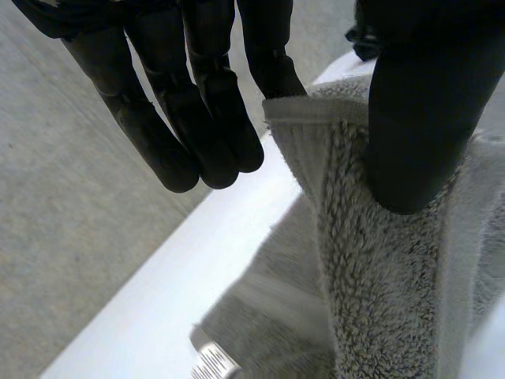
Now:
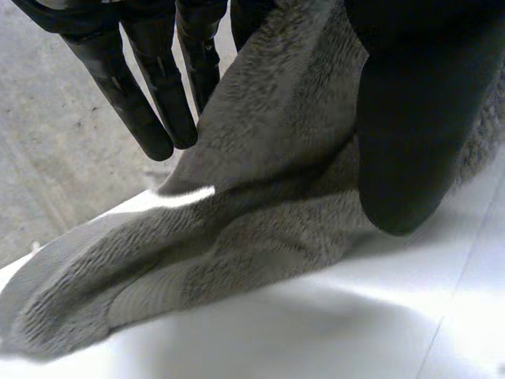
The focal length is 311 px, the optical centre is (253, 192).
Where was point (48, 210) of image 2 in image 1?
[172, 202]
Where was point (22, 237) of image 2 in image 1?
[163, 225]
